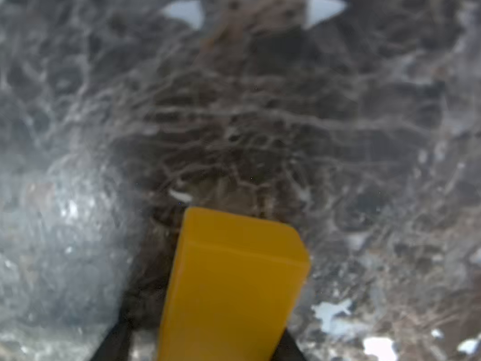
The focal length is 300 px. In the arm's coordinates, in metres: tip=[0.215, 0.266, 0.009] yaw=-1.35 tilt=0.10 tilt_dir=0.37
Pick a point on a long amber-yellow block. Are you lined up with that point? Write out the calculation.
Long amber-yellow block: pixel (224, 322)
Going straight down, the gripper lands at: (197, 329)
Error right in the image: about 0.006 m
Error up in the image: about 0.023 m
Image right, in the arm's axes = (cos(yaw), sin(yaw)) = (cos(-1.35), sin(-1.35)) = (0.219, -0.976)
Image up, in the arm's axes = (-sin(yaw), cos(yaw)) = (0.976, 0.219)
Move = error right * image right + error up * image up = 0.006 * (0.219, -0.976) + 0.023 * (0.976, 0.219) = (0.024, -0.001) m
Goal = tip + move = (0.215, 0.266) + (0.024, -0.001) = (0.239, 0.265) m
Distance to move = sqrt(0.024^2 + (-0.001)^2) = 0.024 m
Lined up (within 0.02 m)? 0.024 >= 0.02, so no
